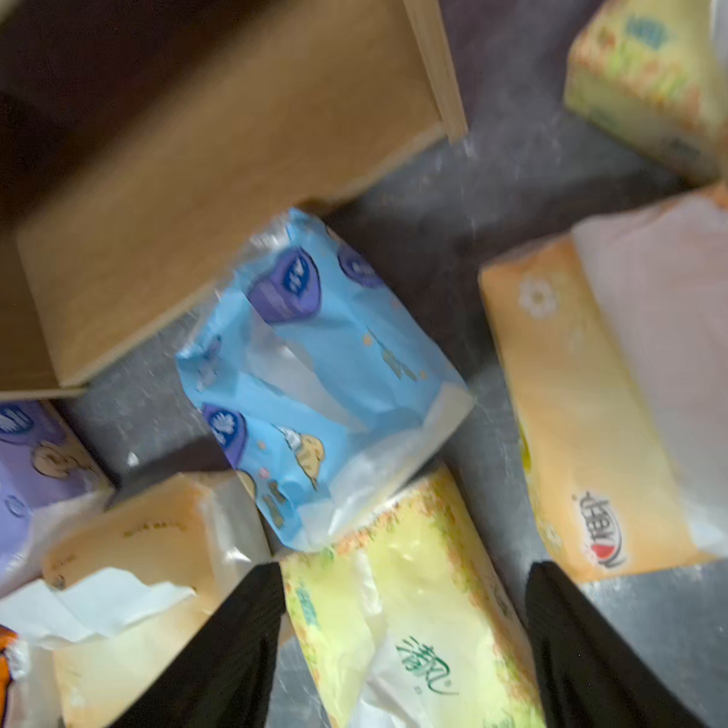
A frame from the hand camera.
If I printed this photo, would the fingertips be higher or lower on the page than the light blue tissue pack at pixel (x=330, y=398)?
Lower
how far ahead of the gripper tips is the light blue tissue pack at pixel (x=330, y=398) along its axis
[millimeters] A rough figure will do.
82 mm
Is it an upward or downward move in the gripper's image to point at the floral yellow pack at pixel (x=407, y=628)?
Down
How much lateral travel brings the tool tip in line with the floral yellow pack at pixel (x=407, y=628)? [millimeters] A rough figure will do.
3 mm to the right
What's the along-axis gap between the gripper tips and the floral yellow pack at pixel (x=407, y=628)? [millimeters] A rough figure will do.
39 mm
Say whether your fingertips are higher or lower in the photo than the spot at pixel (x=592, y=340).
Lower
